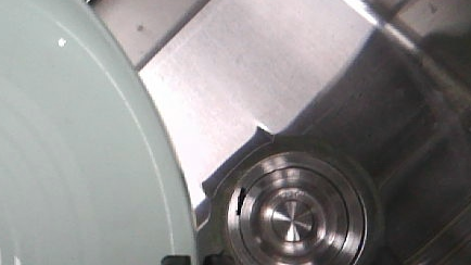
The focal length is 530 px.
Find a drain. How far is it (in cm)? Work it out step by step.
Pixel: (300, 211)
Edge pixels: (226, 221), (371, 221)
Apparent span = 371 - 226 = 145 px
Physical span ≈ 11.3 cm
Depth = focal length × physical span / apparent span = 530 × 11.3 / 145 = 41.3 cm
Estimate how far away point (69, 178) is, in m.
0.151
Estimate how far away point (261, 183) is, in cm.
43.7
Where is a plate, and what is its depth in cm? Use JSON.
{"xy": [22, 207], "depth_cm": 15.6}
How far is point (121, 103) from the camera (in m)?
0.146
